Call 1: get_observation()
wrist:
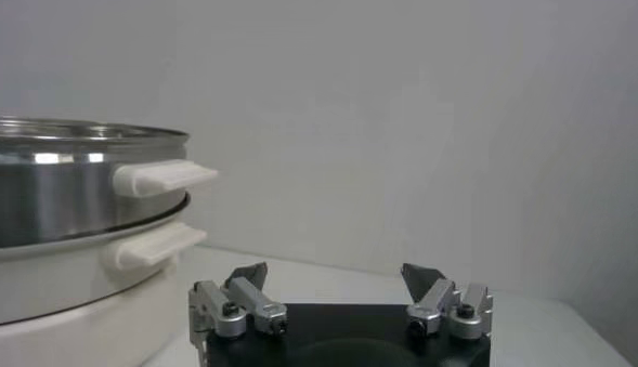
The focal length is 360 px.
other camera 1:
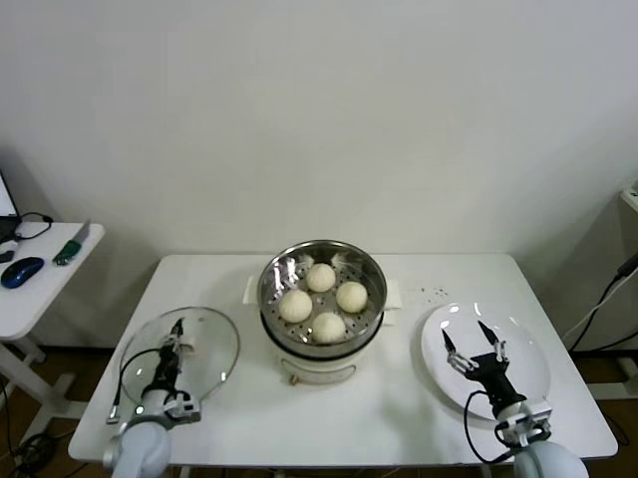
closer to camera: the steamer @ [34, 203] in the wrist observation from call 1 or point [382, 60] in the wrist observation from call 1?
the steamer @ [34, 203] in the wrist observation from call 1
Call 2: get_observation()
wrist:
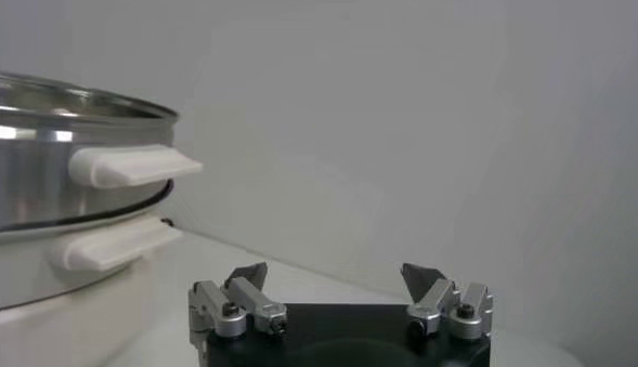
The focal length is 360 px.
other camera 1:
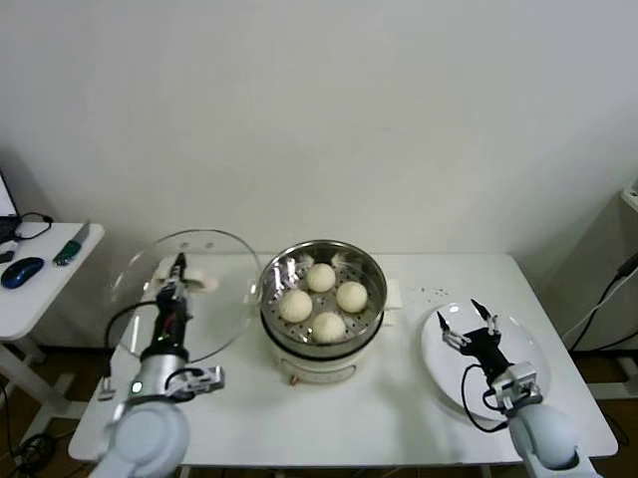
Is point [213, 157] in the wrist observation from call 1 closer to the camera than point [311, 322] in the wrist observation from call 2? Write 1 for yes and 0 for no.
0
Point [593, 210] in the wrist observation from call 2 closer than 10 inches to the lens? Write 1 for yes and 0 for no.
0
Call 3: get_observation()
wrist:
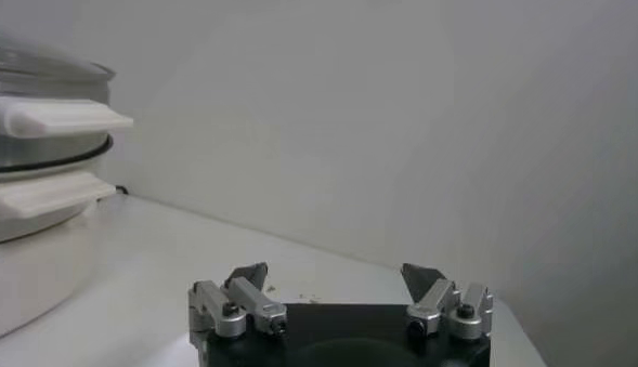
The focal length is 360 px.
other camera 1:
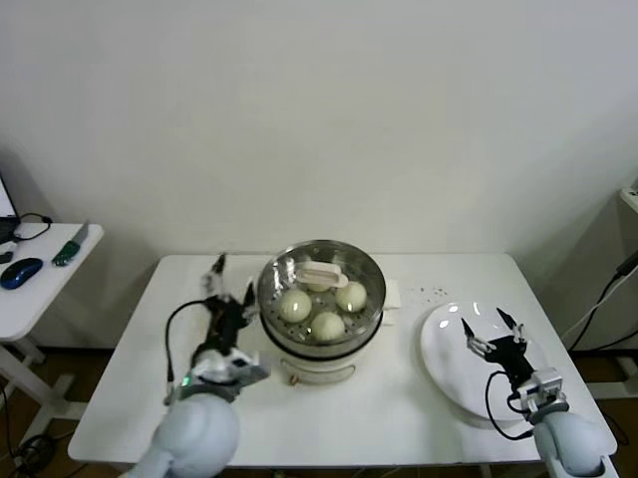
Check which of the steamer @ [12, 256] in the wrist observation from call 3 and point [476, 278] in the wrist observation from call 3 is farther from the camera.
point [476, 278] in the wrist observation from call 3
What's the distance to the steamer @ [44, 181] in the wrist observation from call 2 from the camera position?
8.5 inches
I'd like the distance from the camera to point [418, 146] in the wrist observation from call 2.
20.1 inches
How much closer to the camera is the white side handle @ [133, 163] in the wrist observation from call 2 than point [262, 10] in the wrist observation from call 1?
13.4 inches
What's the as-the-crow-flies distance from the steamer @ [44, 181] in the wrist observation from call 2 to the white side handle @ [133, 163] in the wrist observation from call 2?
2.0 inches
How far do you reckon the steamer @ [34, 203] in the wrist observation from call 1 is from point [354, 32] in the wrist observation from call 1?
18.6 inches
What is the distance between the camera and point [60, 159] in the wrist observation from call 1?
9.5 inches
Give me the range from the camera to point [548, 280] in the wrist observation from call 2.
19.6 inches
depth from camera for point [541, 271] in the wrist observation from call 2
19.6 inches
